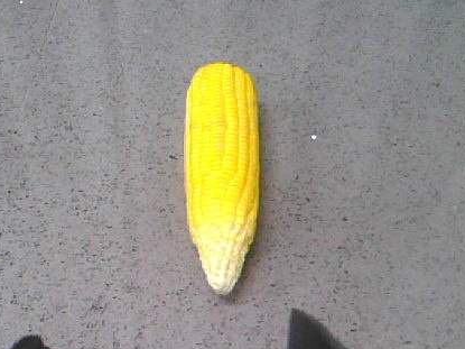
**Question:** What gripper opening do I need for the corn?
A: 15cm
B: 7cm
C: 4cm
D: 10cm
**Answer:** C

